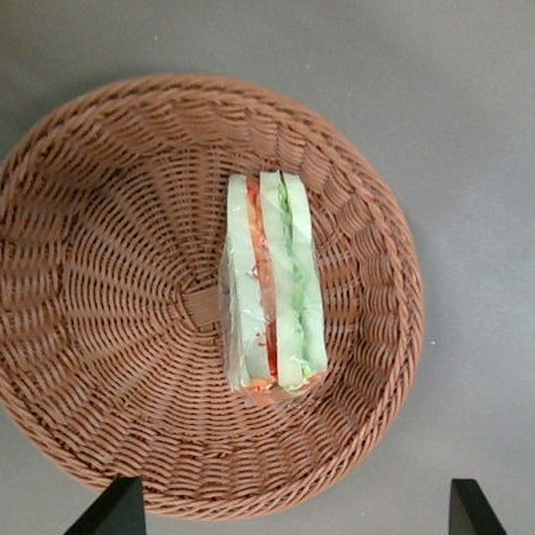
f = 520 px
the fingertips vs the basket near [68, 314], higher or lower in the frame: Lower.
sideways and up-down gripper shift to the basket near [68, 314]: Left by 0.183 meters, up by 0.020 meters.
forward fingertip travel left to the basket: 0.219 meters.
